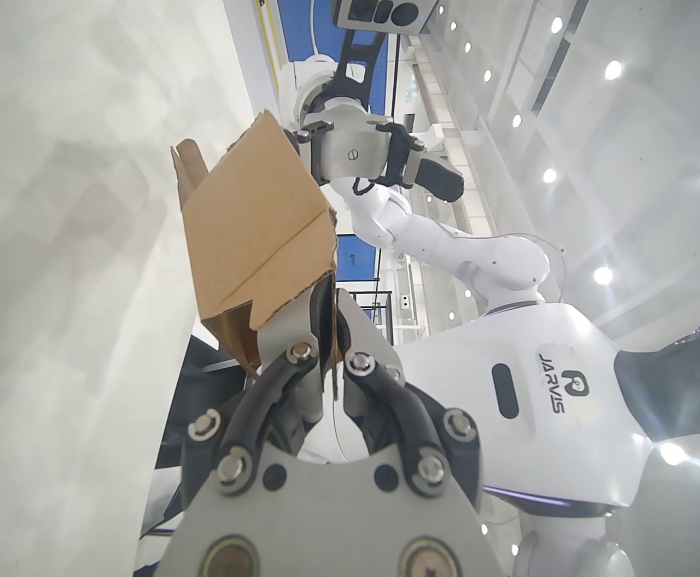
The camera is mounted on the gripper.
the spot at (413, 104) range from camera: 18.1 feet.
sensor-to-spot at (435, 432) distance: 0.2 feet.
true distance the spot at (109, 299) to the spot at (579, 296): 17.1 feet.
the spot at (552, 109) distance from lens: 11.9 feet.
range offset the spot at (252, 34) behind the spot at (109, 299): 5.5 feet.
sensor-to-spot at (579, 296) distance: 12.2 feet.
